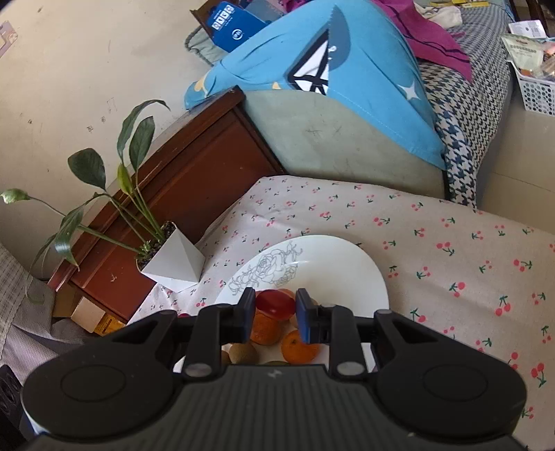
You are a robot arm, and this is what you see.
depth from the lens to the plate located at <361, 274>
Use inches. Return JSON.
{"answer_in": 8.7}
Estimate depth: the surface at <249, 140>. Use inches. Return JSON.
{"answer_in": 18.4}
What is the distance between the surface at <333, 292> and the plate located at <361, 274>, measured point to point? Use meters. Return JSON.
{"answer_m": 0.032}
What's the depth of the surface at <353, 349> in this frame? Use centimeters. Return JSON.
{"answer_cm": 6.6}
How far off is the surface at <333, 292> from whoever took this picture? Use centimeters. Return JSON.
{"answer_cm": 23.3}
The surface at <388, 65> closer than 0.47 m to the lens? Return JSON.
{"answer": true}
